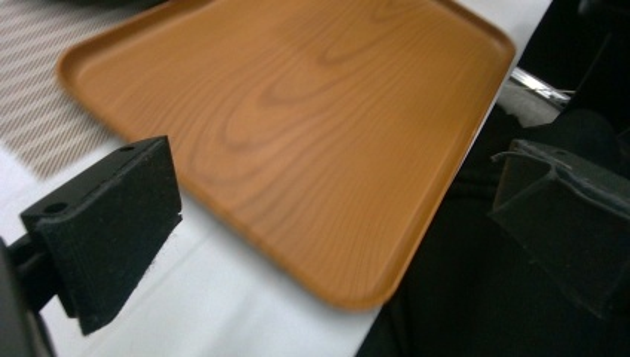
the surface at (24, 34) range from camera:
22.9 centimetres
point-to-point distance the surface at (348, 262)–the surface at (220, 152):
11.0 centimetres
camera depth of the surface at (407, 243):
21.3 centimetres
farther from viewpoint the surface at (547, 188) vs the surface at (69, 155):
the surface at (69, 155)
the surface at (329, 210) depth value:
21.5 centimetres
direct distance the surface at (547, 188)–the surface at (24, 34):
32.0 centimetres
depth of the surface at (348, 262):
20.0 centimetres
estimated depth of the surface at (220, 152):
21.7 centimetres
